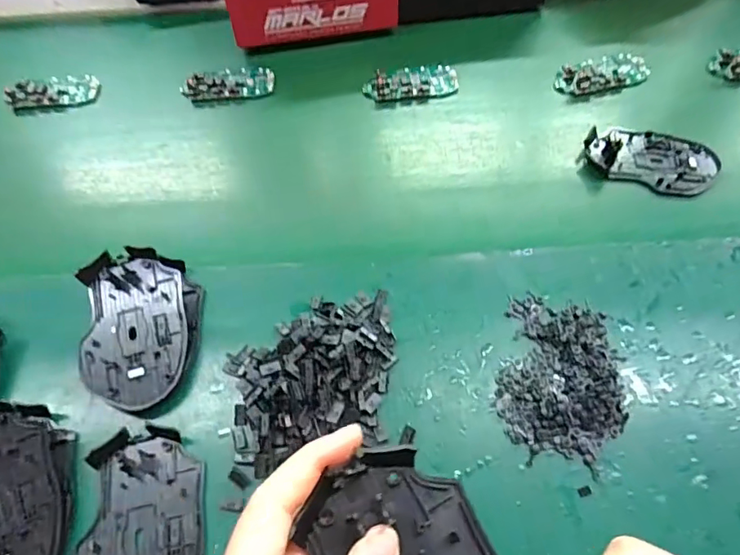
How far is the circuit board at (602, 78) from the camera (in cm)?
51.4
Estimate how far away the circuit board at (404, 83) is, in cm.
51.9
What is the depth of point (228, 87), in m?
0.522
